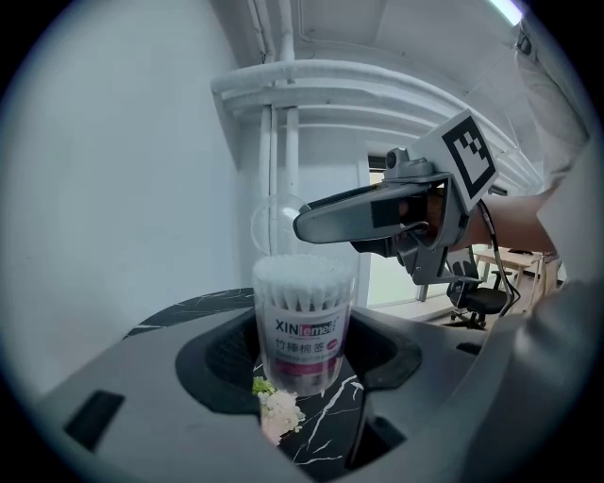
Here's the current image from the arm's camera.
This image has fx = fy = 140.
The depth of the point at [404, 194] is 4 inches.
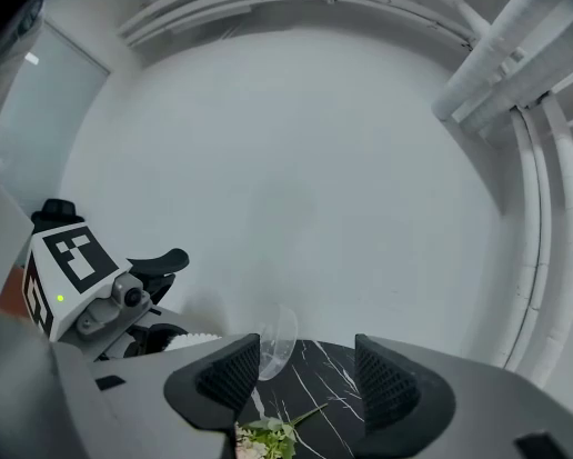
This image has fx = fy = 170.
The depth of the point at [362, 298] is 25 inches.
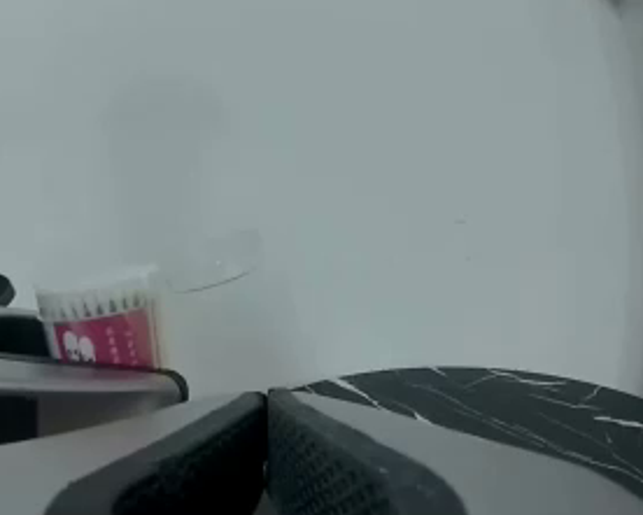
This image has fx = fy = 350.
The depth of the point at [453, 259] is 30 inches.
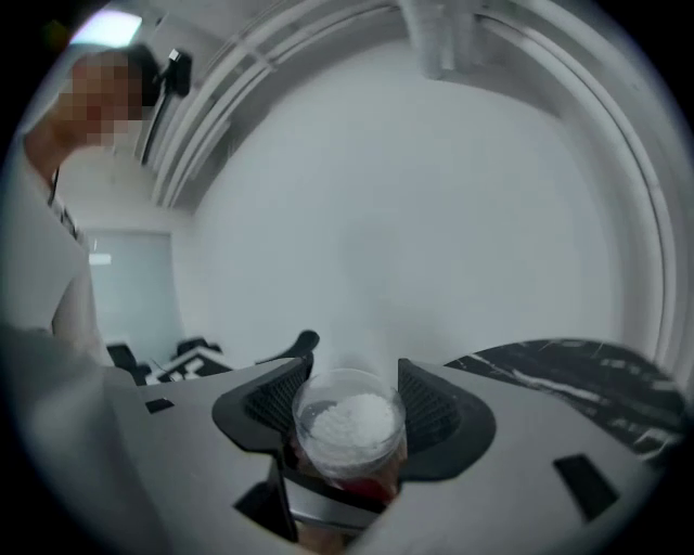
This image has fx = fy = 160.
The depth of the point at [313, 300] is 33 inches.
